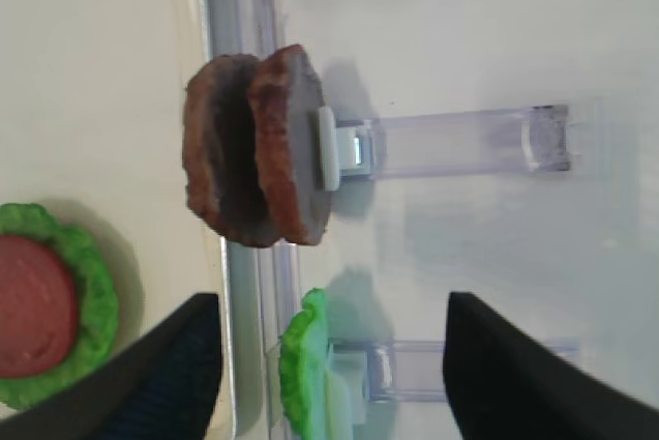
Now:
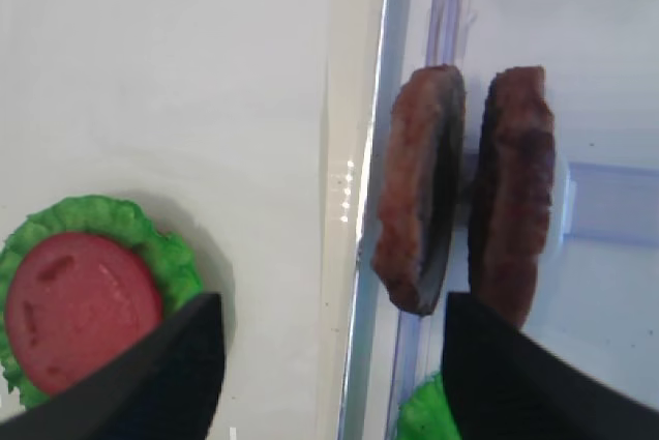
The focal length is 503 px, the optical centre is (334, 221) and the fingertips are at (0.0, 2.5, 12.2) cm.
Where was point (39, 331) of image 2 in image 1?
out of view
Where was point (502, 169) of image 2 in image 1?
[254, 117]
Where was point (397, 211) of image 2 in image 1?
[191, 159]
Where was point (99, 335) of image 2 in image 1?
[26, 317]
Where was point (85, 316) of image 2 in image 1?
[12, 302]
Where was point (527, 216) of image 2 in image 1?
[272, 146]
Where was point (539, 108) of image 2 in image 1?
[277, 70]
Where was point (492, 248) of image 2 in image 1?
[260, 175]
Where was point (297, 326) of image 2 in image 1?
[193, 288]
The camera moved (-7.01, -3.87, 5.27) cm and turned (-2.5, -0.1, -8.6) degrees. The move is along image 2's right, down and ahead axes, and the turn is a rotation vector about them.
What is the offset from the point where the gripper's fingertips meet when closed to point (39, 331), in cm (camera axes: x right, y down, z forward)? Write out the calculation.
Match in image 1: out of view, so can't triangulate
Depth by eye ≈ 24.6 cm
Right of the camera ≈ -14.2 cm
Down from the camera ≈ 5.3 cm
From the fingertips = (right, down, depth) − fingertips = (-14.2, 5.3, 24.6) − (0.0, 2.5, 12.2) = (-14.2, 2.8, 12.4) cm
Is that point where the fingertips would close? no
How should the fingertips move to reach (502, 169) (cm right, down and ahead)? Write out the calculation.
Match in image 1: (254, 117)
Lens distortion: small
Without the rotation = (254, 117) rotated by (2.5, 0.1, 8.6) degrees = (272, 83)
Parallax in x = 272 − 502 = -230 px
Pixels from centre = 272 − 334 = -62 px
Depth = (focal length × move right − pixels from centre × move ahead) ÷ parallax = (503 × (-7.01) − (-62) × 5.27) ÷ (-230) = (-3526.03 − (-326.74)) ÷ (-230) = -3199.29 ÷ (-230) = 13.9 cm
Right of the camera = (x − centre x) × depth ÷ focal length = (502 − 334) × 13.9 ÷ 503 = 4.6 cm
Down from the camera = (y − centre y) × depth ÷ focal length = (169 − 221) × 13.9 ÷ 503 = -1.4 cm
From the fingertips = (right, down, depth) − fingertips = (4.6, -1.4, 13.9) − (0.0, 2.5, 12.2) = (4.6, -3.9, 1.7) cm
Is that point where the fingertips would close? no
